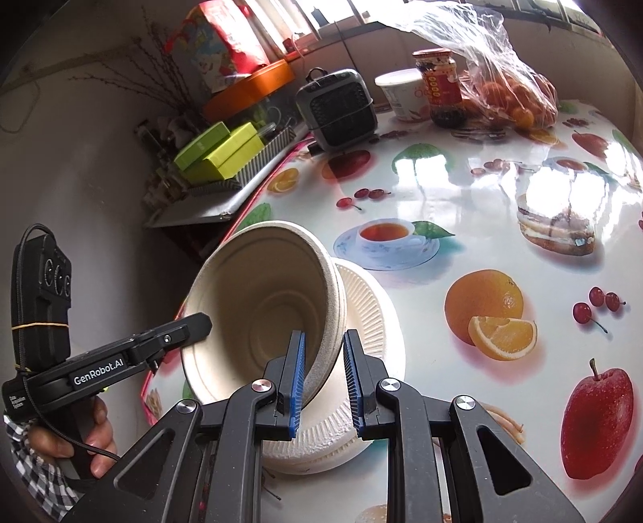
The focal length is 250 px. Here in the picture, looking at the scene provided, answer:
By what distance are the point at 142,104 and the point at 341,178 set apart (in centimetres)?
107.0

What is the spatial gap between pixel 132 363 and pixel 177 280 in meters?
1.14

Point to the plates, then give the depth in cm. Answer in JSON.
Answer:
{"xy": [361, 305], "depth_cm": 17.8}

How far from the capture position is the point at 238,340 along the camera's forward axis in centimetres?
18.4

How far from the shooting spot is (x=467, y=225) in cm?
20.3

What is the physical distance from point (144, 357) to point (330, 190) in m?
0.30

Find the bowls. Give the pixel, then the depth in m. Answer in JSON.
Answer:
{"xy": [261, 305], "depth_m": 0.194}

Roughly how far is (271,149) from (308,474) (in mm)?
614

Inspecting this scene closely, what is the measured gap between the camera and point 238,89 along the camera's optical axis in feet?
1.64

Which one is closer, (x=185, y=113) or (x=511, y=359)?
(x=511, y=359)

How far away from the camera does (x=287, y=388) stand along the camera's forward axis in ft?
0.26

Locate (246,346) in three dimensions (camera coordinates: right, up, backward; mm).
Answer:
(-58, -57, -183)

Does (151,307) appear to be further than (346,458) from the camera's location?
Yes

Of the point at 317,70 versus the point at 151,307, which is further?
the point at 151,307

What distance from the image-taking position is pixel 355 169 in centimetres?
34.1

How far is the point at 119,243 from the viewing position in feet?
2.63

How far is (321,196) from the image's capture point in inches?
13.16

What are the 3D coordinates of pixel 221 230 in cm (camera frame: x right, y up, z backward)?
(-41.3, 17.7, -95.9)

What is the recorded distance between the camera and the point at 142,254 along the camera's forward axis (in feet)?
2.96
